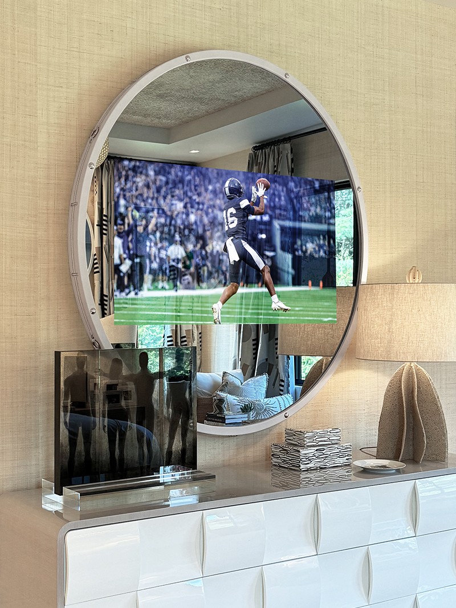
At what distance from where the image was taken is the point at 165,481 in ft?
5.04

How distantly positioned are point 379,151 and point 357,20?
0.40 metres

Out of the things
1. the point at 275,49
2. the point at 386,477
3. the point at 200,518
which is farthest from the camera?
the point at 275,49

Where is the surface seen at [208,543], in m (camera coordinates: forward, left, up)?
(1.44, 0.04, -0.48)

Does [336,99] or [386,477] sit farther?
[336,99]

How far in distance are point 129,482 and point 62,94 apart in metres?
0.91

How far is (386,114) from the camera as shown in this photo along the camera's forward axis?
2244mm

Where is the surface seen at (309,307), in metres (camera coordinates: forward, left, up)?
(2.05, -0.23, -0.01)

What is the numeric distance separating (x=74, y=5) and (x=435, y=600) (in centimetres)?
172

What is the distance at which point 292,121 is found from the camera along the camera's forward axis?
199 centimetres

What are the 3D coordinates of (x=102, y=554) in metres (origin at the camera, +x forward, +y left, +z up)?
(1.32, 0.23, -0.46)

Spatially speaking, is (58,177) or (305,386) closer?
(58,177)

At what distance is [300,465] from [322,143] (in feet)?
3.01

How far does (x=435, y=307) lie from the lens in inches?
76.3

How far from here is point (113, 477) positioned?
1.51 meters

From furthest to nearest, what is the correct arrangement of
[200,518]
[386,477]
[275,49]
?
[275,49]
[386,477]
[200,518]

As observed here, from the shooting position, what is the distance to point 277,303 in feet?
6.46

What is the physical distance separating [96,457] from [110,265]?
1.51 ft

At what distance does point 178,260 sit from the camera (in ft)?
5.87

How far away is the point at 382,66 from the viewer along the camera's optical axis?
224cm

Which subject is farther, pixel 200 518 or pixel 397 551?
pixel 397 551

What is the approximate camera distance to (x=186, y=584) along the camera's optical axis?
1.42m

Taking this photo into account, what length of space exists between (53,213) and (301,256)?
709 millimetres
